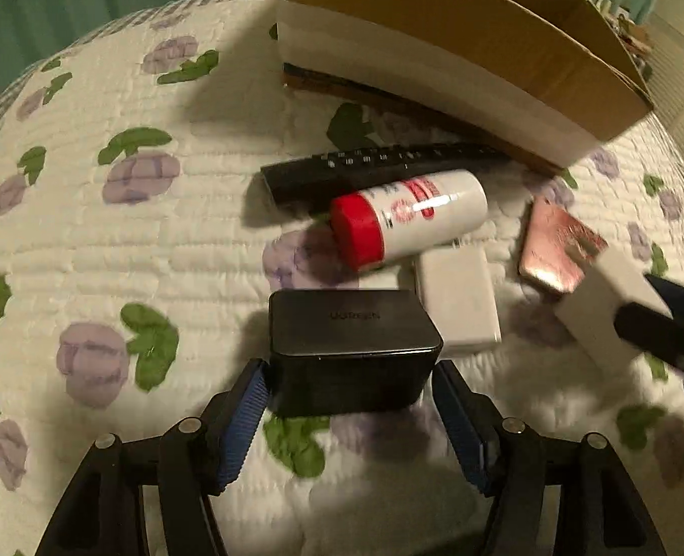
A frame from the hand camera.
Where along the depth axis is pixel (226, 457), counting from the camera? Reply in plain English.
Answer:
Pixel (226, 457) appears at a camera distance of 69 mm.
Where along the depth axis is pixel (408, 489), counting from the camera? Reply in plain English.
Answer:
Pixel (408, 489) appears at a camera distance of 106 mm.
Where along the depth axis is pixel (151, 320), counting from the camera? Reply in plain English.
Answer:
Pixel (151, 320) appears at a camera distance of 126 mm.
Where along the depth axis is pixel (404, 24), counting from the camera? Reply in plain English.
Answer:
Pixel (404, 24) appears at a camera distance of 109 mm.
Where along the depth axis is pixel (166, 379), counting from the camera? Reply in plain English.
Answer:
Pixel (166, 379) appears at a camera distance of 117 mm.
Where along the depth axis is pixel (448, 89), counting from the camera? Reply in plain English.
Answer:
Pixel (448, 89) appears at a camera distance of 141 mm.
